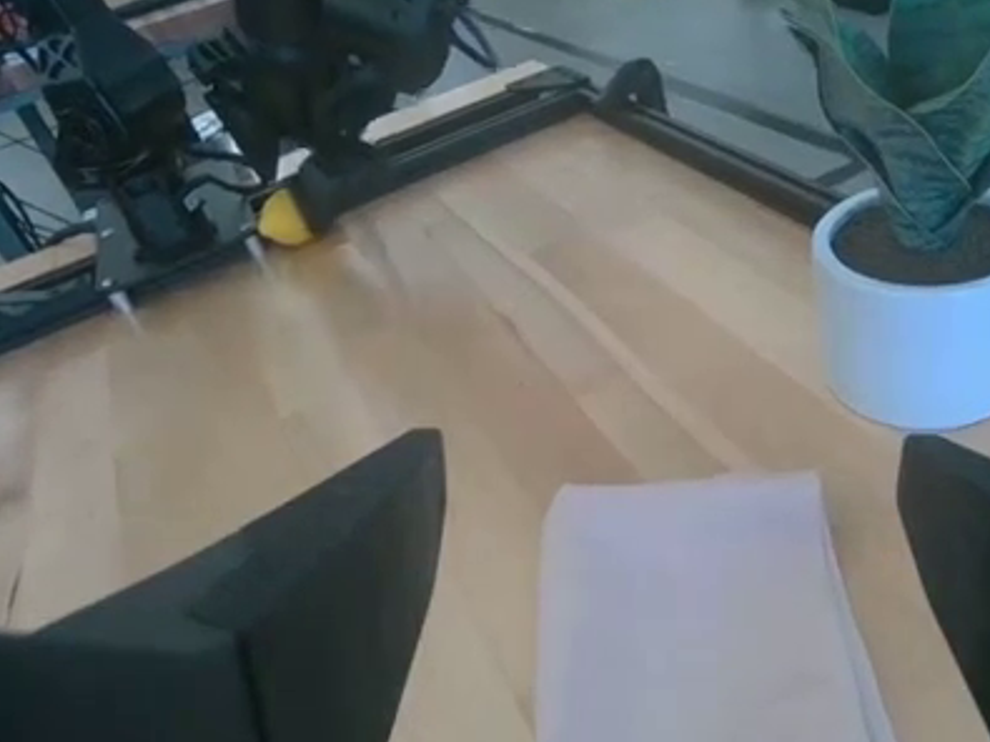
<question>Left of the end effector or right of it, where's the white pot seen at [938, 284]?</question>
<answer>Right.</answer>
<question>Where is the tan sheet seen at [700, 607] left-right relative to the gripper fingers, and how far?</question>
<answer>2.4 cm right.</answer>
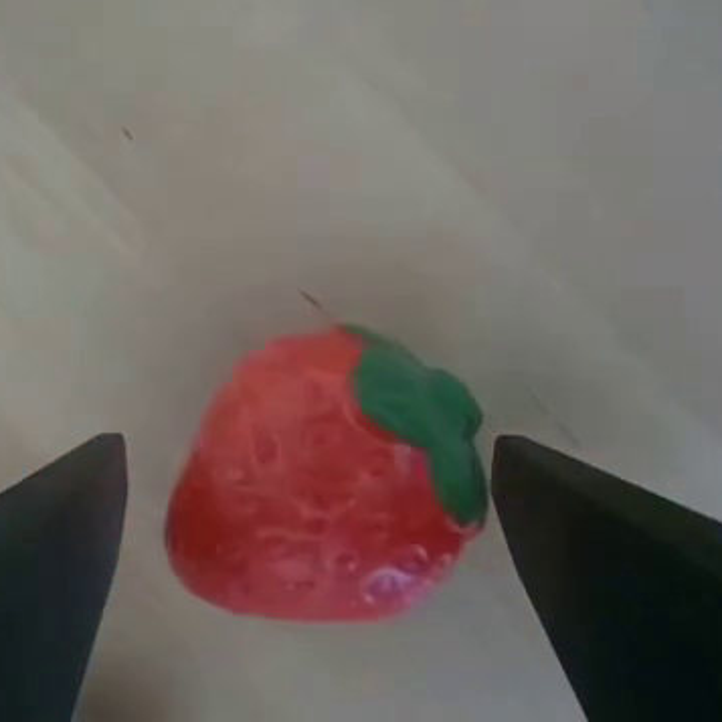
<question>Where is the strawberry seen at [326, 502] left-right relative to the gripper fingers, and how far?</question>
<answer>0.3 cm left.</answer>
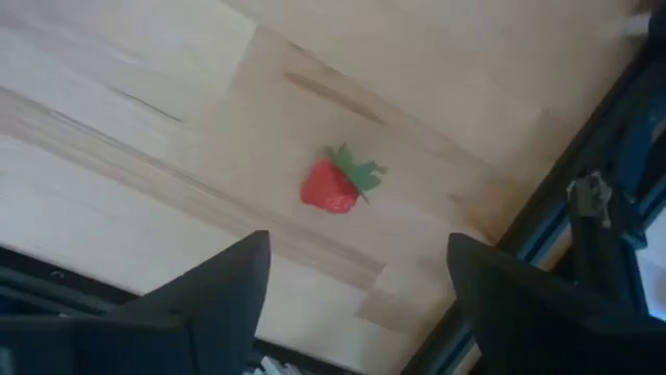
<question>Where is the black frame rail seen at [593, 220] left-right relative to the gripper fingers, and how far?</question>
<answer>13.0 cm right.</answer>
